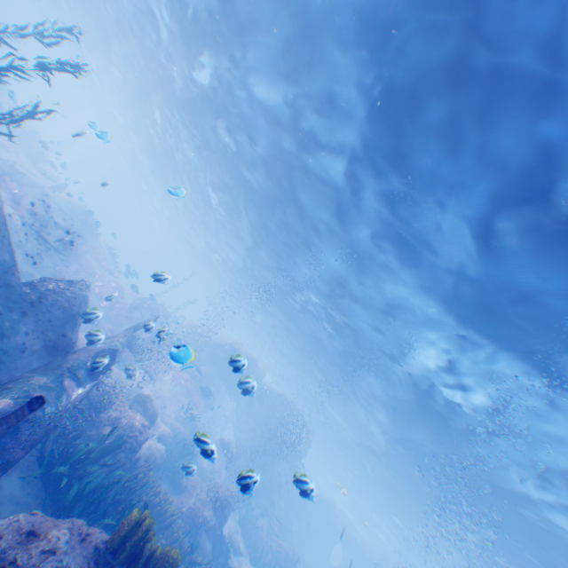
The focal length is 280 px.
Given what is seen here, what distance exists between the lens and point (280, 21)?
10.7m

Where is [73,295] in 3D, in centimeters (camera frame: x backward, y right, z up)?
(-908, -674, -38)

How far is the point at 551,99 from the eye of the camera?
6.18 metres

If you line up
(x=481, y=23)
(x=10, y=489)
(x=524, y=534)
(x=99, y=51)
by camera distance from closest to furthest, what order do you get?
(x=10, y=489), (x=481, y=23), (x=524, y=534), (x=99, y=51)

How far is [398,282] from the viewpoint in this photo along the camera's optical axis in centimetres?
1281

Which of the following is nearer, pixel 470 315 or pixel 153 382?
pixel 470 315

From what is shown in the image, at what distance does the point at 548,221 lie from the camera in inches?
288

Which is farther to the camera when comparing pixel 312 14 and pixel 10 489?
pixel 312 14

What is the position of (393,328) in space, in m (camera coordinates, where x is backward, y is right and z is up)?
(-14.80, 5.71, -2.34)

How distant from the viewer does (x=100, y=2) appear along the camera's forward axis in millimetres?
23984

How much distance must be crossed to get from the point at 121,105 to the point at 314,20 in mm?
37073

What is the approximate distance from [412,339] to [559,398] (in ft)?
18.0

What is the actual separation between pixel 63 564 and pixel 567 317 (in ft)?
39.9

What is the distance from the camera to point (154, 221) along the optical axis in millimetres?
66500

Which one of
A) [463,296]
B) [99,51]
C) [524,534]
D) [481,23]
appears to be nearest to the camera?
[481,23]

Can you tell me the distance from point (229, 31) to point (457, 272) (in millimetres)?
14649

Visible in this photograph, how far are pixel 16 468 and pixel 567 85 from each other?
13.7m

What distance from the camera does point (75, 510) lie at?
19.1ft

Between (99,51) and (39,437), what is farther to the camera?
(99,51)

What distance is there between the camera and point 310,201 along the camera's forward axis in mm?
14906

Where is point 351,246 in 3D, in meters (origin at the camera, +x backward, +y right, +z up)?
(-14.09, 3.37, 1.87)

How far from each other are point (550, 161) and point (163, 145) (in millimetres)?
32758

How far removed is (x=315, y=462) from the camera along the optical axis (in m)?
59.2
